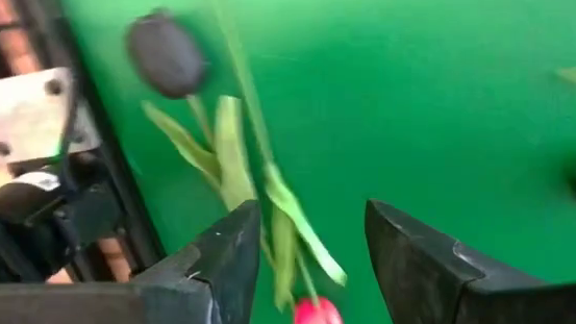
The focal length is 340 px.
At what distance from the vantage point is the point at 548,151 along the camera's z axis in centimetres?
19.9

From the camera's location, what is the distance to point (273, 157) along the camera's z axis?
8.57 inches

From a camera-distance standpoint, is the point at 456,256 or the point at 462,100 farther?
the point at 462,100

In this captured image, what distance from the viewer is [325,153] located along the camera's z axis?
0.699 feet

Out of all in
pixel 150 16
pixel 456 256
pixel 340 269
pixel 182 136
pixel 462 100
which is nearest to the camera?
pixel 456 256

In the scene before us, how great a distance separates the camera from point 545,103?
18.9cm

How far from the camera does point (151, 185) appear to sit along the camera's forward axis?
0.234m

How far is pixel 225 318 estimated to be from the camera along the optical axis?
0.217 feet

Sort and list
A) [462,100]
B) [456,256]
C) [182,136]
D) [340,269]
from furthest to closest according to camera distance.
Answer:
[340,269], [182,136], [462,100], [456,256]

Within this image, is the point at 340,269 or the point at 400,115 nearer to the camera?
the point at 400,115

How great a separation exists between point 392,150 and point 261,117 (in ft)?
0.271

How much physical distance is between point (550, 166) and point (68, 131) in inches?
11.40

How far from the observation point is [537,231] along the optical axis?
0.221 metres

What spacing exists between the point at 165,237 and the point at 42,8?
16.3cm

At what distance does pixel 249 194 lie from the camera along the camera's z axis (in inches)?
8.67

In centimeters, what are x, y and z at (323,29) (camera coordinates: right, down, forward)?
(1.9, -7.3, 18.5)

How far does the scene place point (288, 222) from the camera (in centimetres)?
22.6

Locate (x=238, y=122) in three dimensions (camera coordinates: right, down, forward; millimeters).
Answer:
(-31, -24, 208)

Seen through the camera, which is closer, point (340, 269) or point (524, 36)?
point (524, 36)

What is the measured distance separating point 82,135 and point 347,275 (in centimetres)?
20.2

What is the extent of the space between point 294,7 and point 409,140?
0.335ft

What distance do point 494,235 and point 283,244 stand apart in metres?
0.140

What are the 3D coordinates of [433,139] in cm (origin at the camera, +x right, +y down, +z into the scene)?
(8.7, -1.4, 20.3)
